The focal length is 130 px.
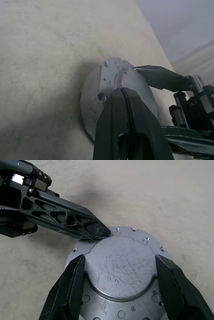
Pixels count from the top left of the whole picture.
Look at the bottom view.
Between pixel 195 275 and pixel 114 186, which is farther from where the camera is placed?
pixel 114 186

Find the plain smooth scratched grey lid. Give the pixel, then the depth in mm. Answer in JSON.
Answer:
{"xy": [118, 268], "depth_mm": 97}

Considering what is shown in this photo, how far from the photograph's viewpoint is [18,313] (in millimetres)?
112

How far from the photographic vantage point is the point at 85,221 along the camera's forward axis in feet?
0.348

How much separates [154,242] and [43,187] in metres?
0.107

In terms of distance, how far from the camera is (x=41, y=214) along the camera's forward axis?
0.104 metres

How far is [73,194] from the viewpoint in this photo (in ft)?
0.659

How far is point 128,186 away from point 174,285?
0.177m

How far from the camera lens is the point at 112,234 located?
0.119 meters

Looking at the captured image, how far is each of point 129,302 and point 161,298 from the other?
22mm

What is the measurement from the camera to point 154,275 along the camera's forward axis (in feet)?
0.310

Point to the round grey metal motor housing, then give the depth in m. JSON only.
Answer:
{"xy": [117, 276], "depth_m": 0.093}

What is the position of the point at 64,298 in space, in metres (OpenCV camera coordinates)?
(-0.020, 0.028, 0.063)

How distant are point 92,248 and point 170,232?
0.100m

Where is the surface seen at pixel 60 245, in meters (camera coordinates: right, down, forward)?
(-0.051, 0.007, 0.151)

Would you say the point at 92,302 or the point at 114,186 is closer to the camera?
the point at 92,302

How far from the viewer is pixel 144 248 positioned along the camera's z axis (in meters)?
0.108

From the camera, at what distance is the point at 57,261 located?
0.138 meters

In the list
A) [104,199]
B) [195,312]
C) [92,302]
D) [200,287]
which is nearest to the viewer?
[195,312]
